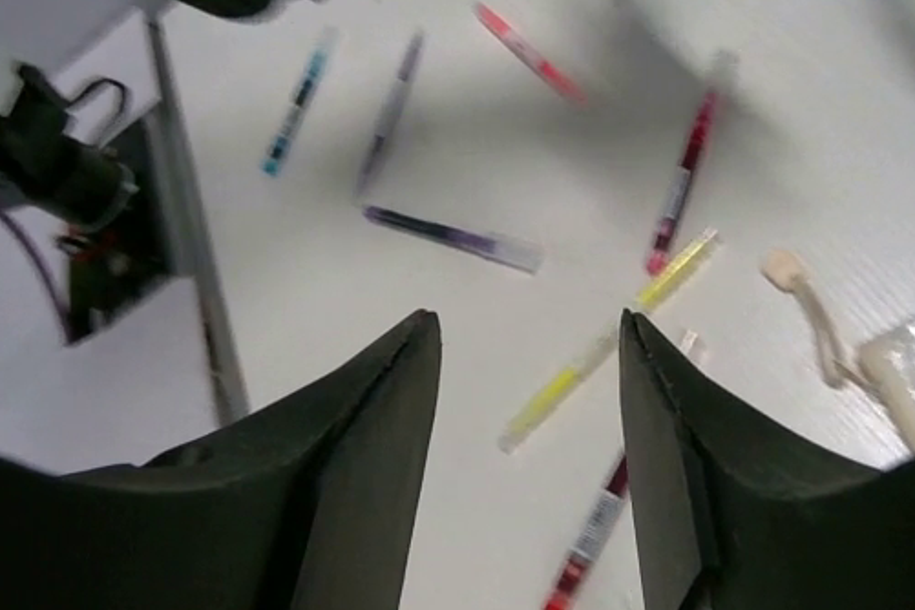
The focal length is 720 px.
Coming at the red pen at (724, 66) from the side nearest the gripper: is that from the right or left in the image? Format: JSON
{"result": "left"}
Suppose the image is rotated so its left edge becomes the top edge. Would the purple pen at (504, 249) be above or below the red pen at (724, 66)? Format: JSON
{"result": "above"}
